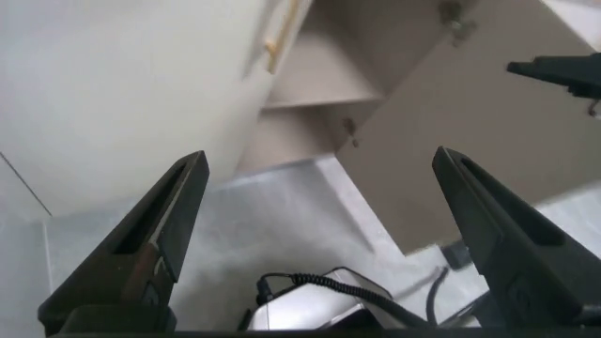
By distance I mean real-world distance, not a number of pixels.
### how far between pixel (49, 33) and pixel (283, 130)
They're about 68.8cm apart.

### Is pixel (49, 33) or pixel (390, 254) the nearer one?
Pixel (49, 33).

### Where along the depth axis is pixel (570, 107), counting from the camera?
51.6cm.

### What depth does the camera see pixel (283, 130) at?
Somewhere near 94.5cm.

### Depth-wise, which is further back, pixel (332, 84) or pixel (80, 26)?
Pixel (332, 84), by depth.

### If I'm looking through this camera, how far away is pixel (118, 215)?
Maybe 76.6cm.

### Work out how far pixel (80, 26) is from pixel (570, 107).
It comes to 70.8cm.

